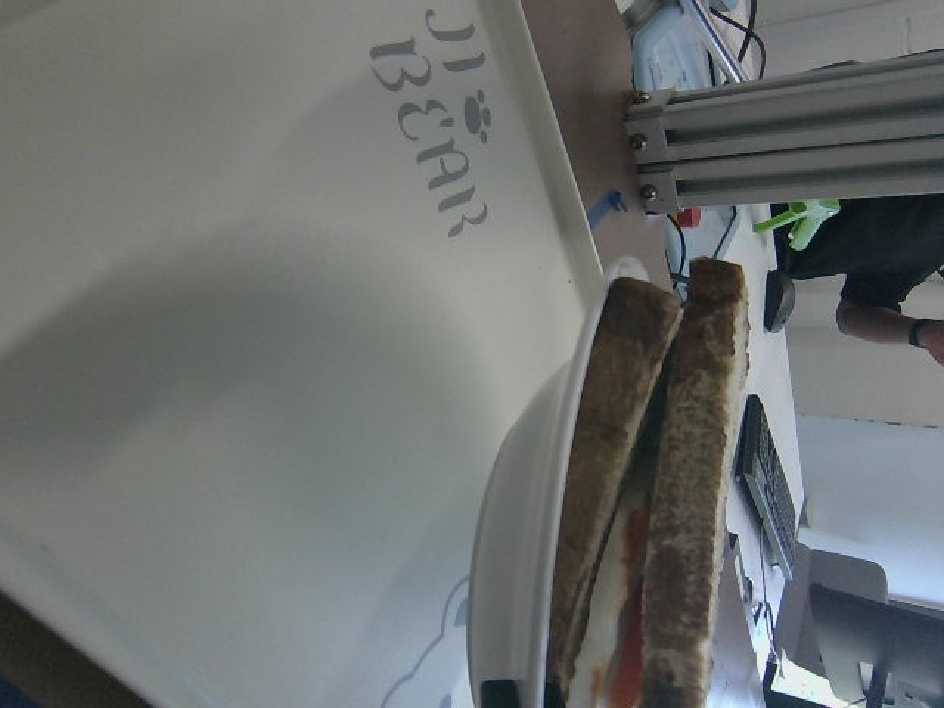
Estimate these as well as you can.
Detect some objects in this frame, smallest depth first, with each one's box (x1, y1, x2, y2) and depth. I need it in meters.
1. white tray: [468, 258, 646, 708], 0.135 m
2. white tray: [0, 0, 603, 708], 0.203 m

